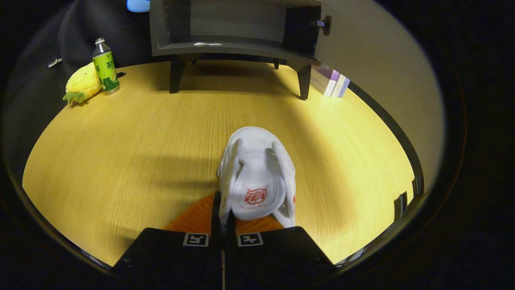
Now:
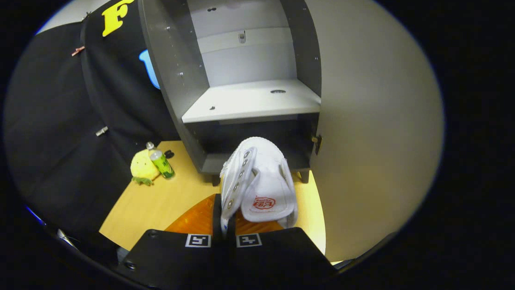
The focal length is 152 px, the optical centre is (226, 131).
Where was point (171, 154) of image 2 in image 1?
[123, 74]
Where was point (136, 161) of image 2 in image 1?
[75, 74]
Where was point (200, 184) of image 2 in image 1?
[150, 93]
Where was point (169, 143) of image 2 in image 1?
[125, 68]
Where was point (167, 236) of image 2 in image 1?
on the gripper
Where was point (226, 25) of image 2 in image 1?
out of view
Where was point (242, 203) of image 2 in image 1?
on the gripper
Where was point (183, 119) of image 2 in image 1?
out of view
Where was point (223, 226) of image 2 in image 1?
on the gripper
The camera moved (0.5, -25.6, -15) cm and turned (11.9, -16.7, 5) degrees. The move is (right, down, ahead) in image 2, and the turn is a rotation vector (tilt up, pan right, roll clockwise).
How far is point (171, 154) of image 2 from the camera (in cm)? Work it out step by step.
Same point in image 1: (123, 74)
Lens distortion: too large to triangulate
Depth by eye ≈ 74.9 cm
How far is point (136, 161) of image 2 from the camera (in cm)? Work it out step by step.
Same point in image 1: (75, 74)
Lens distortion: too large to triangulate
Depth by eye ≈ 57.9 cm
